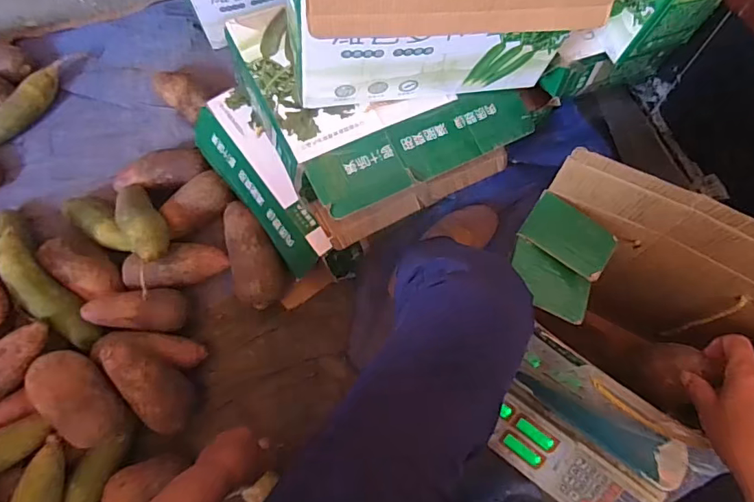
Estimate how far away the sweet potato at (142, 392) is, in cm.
71.2
